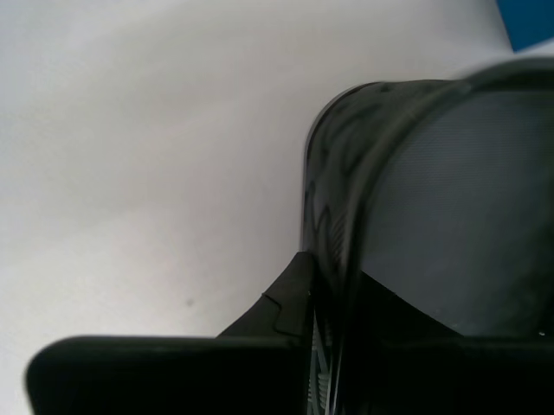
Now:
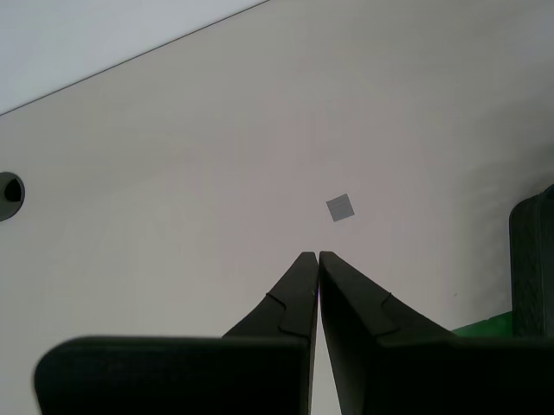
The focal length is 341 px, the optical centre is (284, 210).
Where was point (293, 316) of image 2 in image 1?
on the gripper
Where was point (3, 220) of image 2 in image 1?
out of view
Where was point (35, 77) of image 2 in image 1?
out of view
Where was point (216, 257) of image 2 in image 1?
out of view
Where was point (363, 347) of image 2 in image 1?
on the gripper
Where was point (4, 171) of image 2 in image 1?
out of view
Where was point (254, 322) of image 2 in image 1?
on the gripper
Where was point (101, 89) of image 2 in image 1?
out of view
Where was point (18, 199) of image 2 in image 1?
out of view
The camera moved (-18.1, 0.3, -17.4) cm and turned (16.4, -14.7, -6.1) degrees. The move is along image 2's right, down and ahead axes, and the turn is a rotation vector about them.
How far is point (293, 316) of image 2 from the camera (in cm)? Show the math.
Match in image 1: it moves with the camera, so can't triangulate
Estimated depth ≈ 6.3 cm
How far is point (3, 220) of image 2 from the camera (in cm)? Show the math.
Match in image 1: out of view, so can't triangulate
Estimated depth ≈ 41.8 cm
